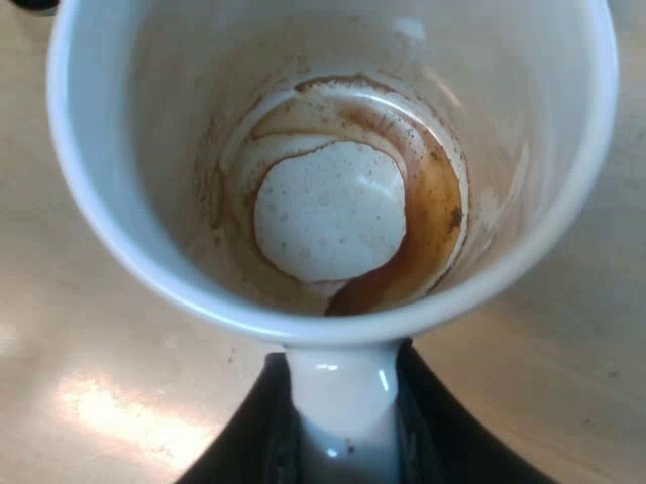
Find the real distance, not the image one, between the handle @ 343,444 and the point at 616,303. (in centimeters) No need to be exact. 25
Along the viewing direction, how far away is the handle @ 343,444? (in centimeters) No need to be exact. 9
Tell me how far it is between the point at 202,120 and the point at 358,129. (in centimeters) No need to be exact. 4
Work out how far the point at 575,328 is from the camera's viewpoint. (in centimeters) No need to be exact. 30
